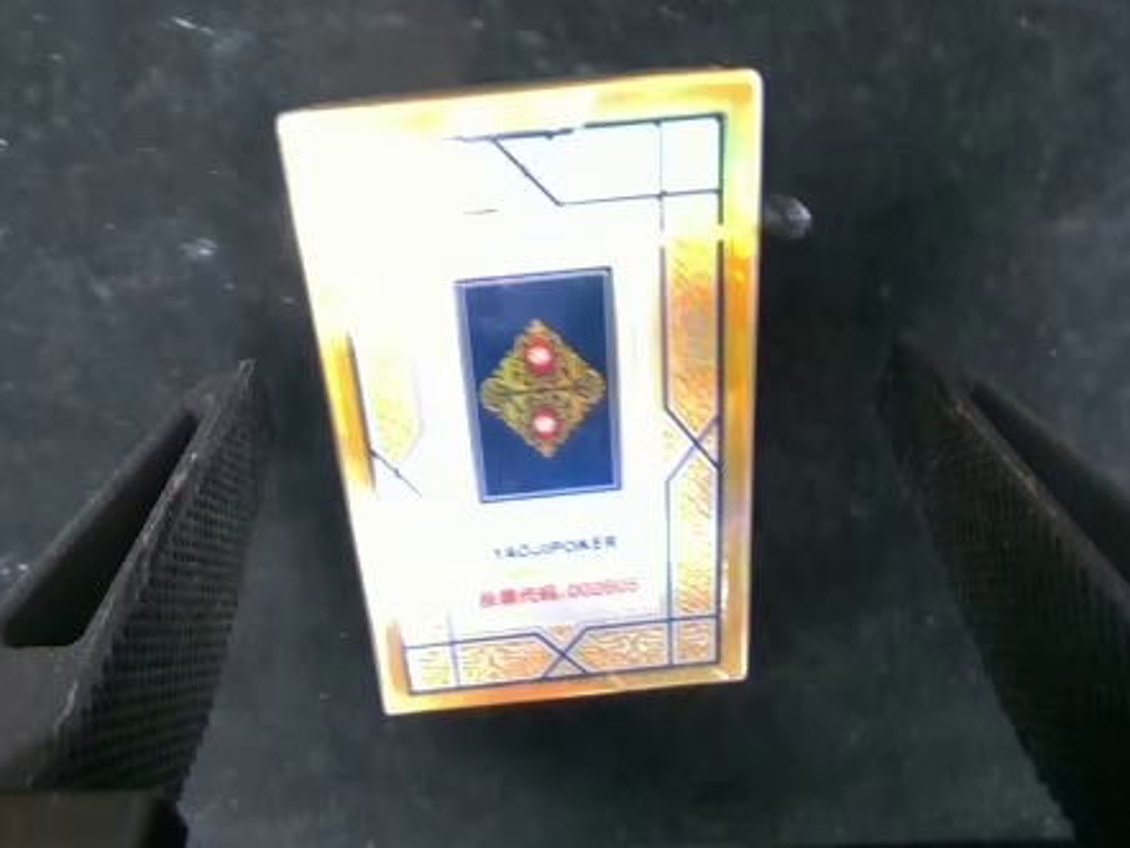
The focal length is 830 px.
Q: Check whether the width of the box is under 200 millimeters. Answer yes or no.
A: yes
